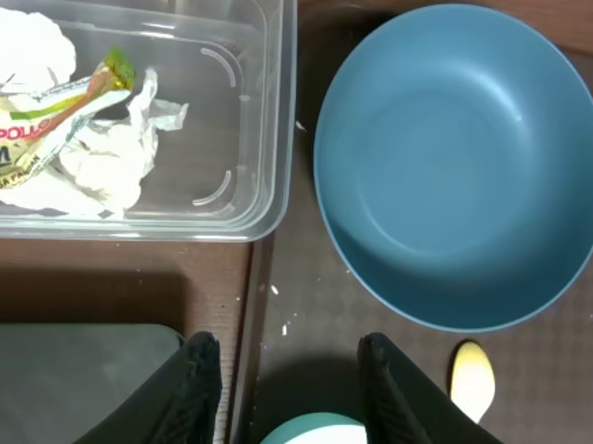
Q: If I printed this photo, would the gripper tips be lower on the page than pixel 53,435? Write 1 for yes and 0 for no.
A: 0
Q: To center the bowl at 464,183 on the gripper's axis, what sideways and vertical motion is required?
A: right: 12.9 cm / down: 5.9 cm
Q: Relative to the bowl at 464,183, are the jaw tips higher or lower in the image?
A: lower
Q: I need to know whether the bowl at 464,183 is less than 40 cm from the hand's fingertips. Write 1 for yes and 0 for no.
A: 1
